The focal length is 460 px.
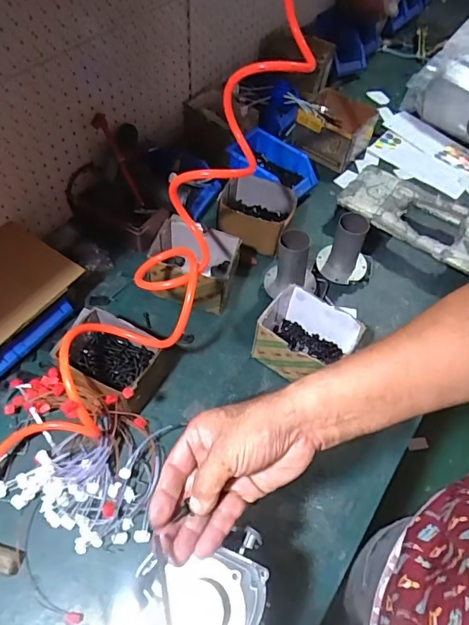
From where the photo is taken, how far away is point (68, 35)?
0.685 m

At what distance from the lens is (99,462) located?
0.649 m

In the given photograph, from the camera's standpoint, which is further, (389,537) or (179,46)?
(179,46)

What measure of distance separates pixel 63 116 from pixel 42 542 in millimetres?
644

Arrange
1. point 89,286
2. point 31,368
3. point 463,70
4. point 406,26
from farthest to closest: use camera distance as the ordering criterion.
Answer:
1. point 406,26
2. point 463,70
3. point 89,286
4. point 31,368

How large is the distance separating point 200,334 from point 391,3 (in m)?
1.212

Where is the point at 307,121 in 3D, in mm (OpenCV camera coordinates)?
(165, -434, 1043)

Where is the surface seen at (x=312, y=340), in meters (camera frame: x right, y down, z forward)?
(0.136, 0.048, 0.814)

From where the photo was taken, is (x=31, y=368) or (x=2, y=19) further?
(x=31, y=368)

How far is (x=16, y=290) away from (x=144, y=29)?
50.8 cm

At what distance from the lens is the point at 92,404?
683mm

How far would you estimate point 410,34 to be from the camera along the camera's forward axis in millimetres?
1538

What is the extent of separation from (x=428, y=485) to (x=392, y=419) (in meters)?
1.236

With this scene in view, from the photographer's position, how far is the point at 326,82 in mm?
1208

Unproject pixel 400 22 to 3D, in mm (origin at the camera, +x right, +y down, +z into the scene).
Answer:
(551, -962, 1513)

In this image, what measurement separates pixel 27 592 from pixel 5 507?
4.25 inches

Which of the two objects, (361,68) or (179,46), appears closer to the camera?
(179,46)

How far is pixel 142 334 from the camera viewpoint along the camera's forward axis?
2.241 ft

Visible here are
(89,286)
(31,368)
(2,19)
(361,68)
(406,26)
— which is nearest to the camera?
(2,19)

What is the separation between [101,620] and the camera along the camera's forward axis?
22.88 inches

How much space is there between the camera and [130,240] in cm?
91.2

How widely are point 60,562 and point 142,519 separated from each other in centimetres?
11.1

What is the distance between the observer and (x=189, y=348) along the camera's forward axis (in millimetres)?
794
